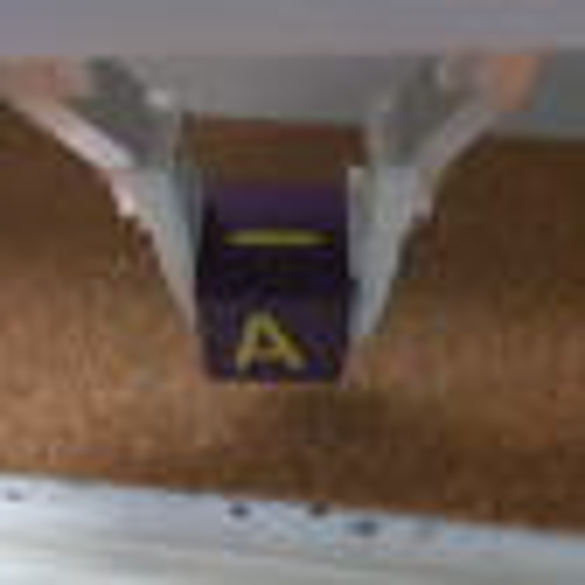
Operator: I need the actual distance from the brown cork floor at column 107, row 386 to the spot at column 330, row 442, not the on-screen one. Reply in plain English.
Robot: 72mm or so.
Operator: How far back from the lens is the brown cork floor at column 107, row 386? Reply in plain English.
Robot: It's 229mm away.
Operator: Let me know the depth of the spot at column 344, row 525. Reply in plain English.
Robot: Approximately 198mm.
